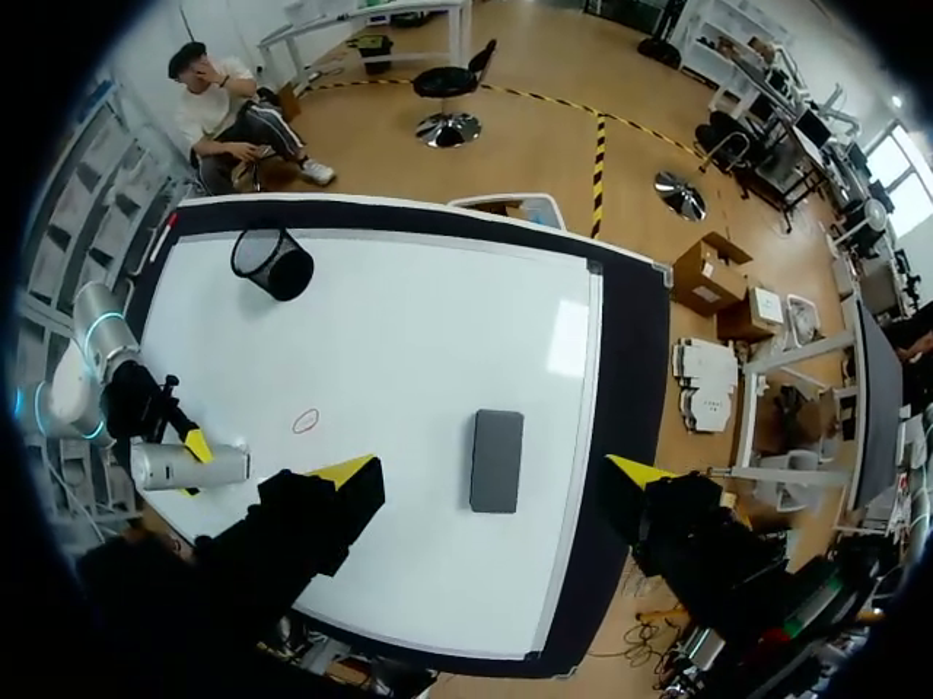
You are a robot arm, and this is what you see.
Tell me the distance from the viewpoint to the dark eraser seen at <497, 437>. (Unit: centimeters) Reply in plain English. In this image, the depth of the dark eraser seen at <497, 437> is roughly 30.7 cm.
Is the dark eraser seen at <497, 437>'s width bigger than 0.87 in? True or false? True
